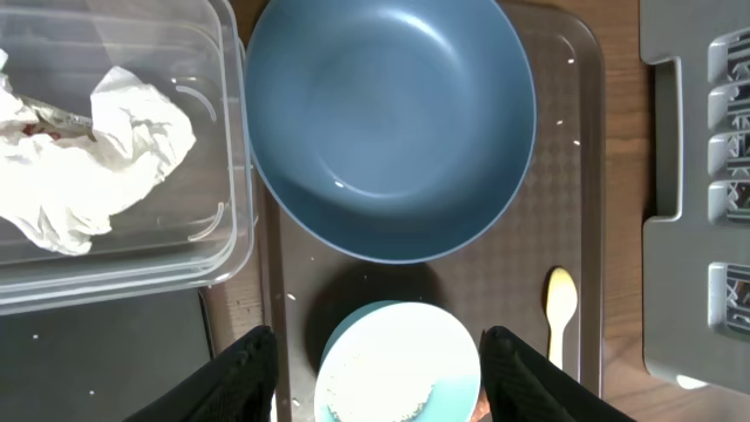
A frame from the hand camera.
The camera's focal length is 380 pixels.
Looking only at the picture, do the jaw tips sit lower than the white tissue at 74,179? yes
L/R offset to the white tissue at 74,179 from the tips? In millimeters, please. left 147
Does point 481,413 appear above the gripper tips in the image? no
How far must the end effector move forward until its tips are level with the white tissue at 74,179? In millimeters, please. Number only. 100
